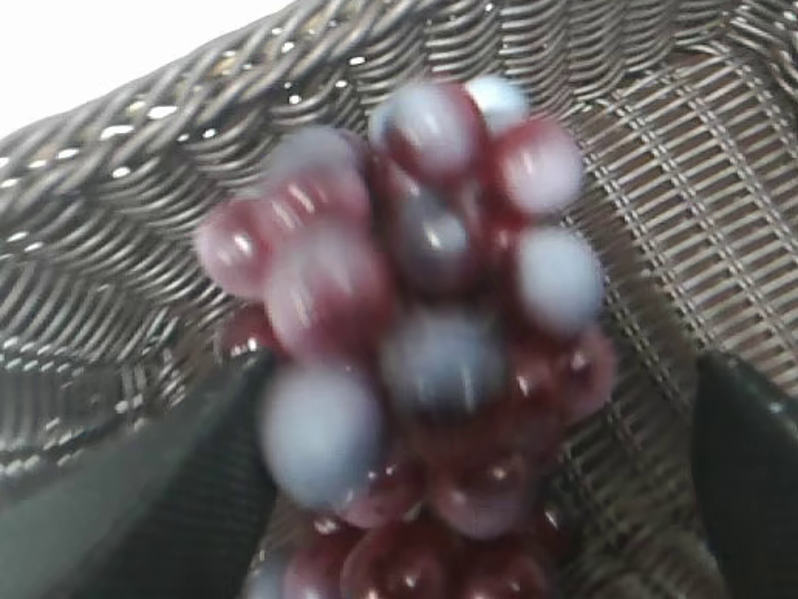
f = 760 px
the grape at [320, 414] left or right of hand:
left
